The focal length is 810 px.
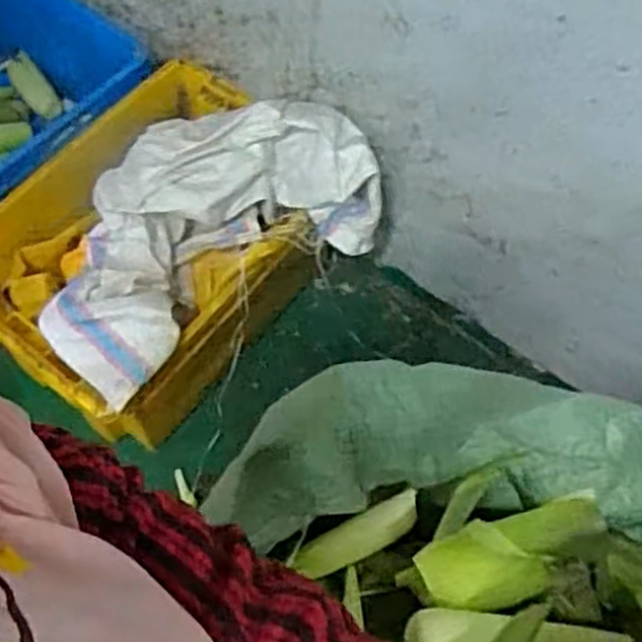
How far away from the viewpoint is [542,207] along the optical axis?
1.222 metres

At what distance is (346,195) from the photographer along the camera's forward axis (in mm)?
1294

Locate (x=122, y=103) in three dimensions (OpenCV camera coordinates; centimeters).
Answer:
(-38.9, -42.6, 155.7)

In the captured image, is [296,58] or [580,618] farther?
[296,58]

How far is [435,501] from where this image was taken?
0.863 metres

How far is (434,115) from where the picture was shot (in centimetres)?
122.1

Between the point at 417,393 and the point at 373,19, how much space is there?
0.583 metres

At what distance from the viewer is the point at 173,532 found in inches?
15.49

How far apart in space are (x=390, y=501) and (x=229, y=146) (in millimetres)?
701

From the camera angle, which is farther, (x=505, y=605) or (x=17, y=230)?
(x=17, y=230)

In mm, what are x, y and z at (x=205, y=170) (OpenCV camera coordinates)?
(-186, -241, 1288)

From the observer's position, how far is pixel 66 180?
1.454 meters

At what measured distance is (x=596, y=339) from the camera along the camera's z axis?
1.332 metres

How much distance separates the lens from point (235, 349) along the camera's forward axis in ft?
4.815

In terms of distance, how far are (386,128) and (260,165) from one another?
0.700 ft

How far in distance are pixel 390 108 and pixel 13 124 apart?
976mm

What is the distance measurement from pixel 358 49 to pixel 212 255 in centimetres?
40.1

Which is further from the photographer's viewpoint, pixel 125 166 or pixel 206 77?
pixel 206 77

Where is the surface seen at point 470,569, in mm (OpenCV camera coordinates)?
(137, 230, 772)

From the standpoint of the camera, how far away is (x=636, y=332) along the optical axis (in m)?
1.261

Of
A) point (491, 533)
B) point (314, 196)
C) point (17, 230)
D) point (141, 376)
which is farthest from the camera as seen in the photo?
point (17, 230)

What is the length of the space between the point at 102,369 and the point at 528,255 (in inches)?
27.22

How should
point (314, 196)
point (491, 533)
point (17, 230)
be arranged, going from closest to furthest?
point (491, 533), point (314, 196), point (17, 230)
